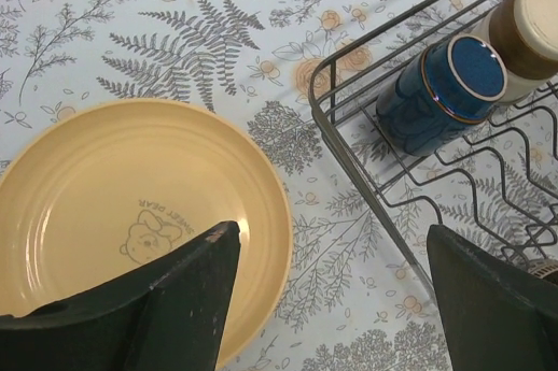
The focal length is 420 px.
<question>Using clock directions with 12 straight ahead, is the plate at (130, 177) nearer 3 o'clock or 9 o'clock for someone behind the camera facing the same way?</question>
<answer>9 o'clock</answer>
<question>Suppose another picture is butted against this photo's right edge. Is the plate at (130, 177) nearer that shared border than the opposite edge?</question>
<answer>No</answer>
